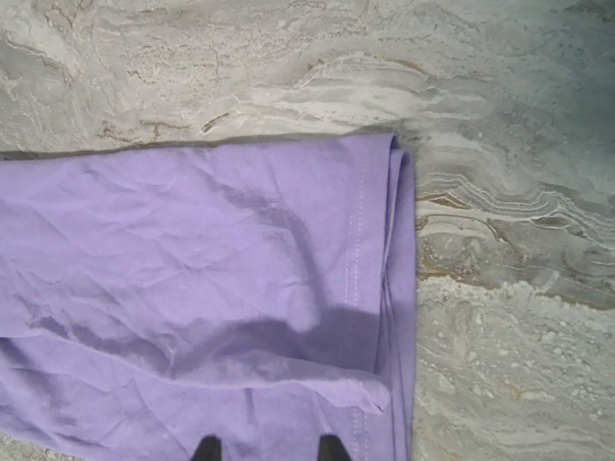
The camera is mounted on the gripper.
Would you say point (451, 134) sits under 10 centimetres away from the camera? Nope
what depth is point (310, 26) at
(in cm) 26.6
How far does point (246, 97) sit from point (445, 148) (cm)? 13.7
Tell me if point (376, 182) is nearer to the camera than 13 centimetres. Nope
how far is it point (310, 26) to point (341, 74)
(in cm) 4.1
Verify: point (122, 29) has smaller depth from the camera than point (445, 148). Nope
